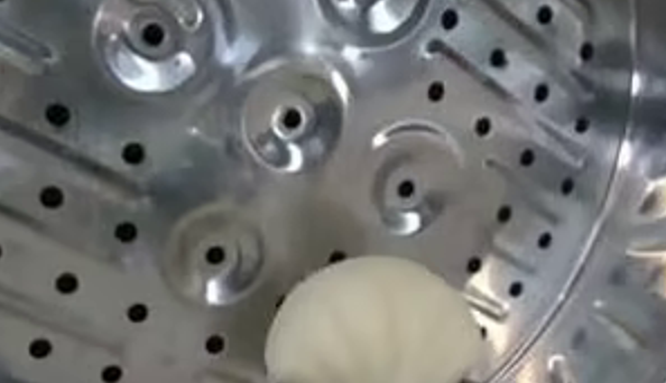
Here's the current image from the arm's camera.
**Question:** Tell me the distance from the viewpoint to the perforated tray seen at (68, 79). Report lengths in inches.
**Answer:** approx. 8.5 in

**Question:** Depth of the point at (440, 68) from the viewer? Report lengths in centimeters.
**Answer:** approx. 25.9 cm

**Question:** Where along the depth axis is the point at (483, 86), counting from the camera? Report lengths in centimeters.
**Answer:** approx. 26.8 cm

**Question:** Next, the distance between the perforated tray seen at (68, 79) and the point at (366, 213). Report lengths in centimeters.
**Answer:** approx. 10.6 cm

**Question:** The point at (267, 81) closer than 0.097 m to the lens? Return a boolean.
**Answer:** false

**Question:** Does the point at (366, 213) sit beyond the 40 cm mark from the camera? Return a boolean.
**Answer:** false

